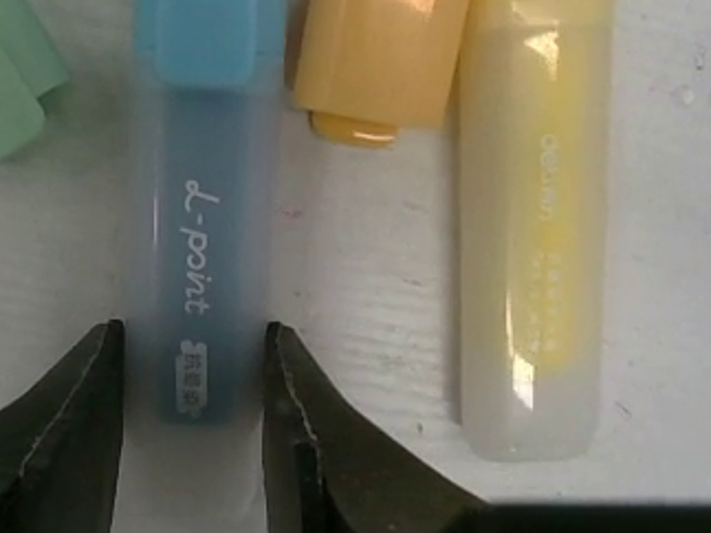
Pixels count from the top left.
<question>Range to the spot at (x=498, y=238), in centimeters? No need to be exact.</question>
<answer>15</answer>
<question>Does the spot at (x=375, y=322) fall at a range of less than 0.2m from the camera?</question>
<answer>Yes</answer>
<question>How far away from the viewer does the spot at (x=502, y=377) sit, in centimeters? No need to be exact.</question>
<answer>15</answer>
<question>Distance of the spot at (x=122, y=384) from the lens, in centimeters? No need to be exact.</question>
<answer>14</answer>
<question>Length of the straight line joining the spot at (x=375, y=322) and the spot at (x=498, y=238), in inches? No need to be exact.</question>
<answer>1</answer>
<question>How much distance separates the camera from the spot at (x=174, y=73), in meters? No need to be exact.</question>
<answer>0.12</answer>
